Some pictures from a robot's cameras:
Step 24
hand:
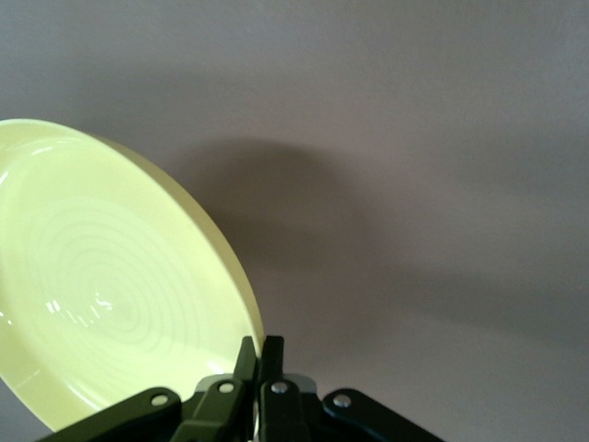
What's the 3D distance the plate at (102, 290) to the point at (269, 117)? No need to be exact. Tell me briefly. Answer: ~0.14 metres
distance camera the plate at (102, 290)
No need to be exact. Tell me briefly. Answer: 0.19 metres or so.
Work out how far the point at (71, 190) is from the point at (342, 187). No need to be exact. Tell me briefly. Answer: Estimated: 0.15 metres.
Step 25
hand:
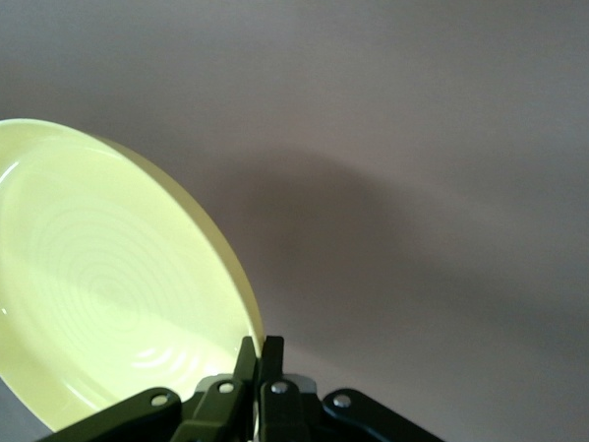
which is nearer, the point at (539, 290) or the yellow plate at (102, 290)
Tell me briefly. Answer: It's the yellow plate at (102, 290).
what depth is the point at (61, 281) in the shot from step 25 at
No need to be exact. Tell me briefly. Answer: Depth: 0.19 metres.
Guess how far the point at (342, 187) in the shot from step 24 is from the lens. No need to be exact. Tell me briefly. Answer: It's 0.24 metres away.
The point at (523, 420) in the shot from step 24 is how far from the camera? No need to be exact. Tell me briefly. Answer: Close to 0.28 metres.
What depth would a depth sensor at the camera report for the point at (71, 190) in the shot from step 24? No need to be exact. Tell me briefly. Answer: I'd say 0.17 metres.
